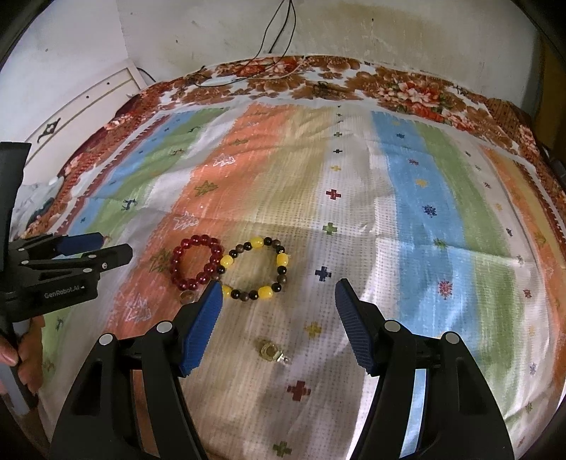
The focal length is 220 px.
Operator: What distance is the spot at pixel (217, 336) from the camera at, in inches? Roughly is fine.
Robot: 7in
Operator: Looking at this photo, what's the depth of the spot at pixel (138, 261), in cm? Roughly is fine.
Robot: 24cm
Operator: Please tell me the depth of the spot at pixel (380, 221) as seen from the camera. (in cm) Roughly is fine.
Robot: 24cm
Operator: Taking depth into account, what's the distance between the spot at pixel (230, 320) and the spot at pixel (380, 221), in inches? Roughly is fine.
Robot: 8in
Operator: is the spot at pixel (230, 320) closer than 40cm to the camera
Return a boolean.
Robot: True
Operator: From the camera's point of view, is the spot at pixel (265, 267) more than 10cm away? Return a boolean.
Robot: True
